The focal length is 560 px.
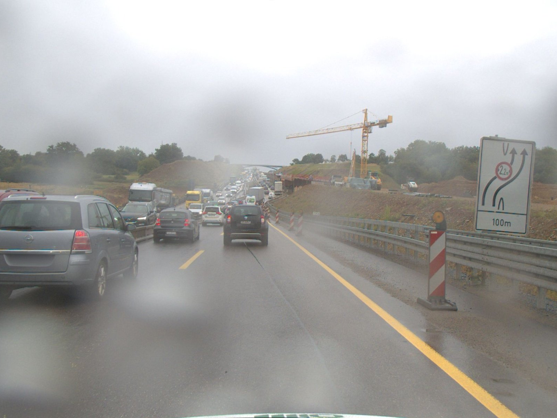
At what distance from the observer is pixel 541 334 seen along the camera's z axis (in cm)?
721

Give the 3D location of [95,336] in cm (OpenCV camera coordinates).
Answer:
(-250, 166, 766)

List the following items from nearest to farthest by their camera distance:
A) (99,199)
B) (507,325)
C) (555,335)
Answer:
(555,335), (99,199), (507,325)

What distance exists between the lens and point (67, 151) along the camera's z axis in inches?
302

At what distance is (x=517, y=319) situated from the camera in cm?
875

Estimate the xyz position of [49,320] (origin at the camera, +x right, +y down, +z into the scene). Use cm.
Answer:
(-306, 142, 748)

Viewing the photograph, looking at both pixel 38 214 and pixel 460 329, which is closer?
pixel 38 214

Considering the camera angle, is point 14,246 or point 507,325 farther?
point 507,325

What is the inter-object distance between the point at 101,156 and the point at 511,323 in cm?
640

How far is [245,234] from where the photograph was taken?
21683 millimetres

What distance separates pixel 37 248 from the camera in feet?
24.9

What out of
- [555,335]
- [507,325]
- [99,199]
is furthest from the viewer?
[507,325]

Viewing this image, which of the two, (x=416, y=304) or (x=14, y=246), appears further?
(x=416, y=304)

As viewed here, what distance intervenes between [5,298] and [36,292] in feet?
1.22

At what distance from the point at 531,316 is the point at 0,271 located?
25.3ft

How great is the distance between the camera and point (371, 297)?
9365mm

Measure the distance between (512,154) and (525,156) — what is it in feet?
0.95

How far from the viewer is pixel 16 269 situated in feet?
24.8

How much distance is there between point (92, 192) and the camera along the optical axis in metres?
7.83

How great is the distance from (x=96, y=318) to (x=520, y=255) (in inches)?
286

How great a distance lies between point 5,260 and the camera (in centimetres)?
755

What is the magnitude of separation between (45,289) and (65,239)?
2.27ft

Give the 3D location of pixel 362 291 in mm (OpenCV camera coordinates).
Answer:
(1554, 1453, 10459)
